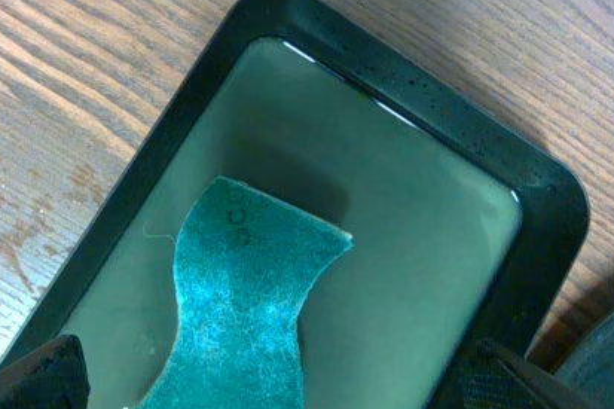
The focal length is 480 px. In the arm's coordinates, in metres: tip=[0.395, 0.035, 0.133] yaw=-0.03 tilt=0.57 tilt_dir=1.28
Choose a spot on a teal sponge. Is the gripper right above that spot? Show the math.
Teal sponge: pixel (244, 326)
Going straight down, the gripper lands at: (233, 296)
Error right in the picture ≈ 0.005 m
Error up in the picture ≈ -0.012 m
Picture right, in the arm's axes = (cos(yaw), sin(yaw)) = (cos(-0.03), sin(-0.03)) = (1.000, -0.030)
Picture up, in the arm's axes = (-sin(yaw), cos(yaw)) = (0.030, 1.000)
Move = error right × picture right + error up × picture up = 0.005 × (1.000, -0.030) + (-0.012) × (0.030, 1.000) = (0.005, -0.012) m
Goal = tip + move = (0.395, 0.035) + (0.005, -0.012) = (0.400, 0.023) m
Distance to move = √(0.005² + (-0.012)²) = 0.013 m
Lined up (within 0.02 m)? 0.013 < 0.02, so yes
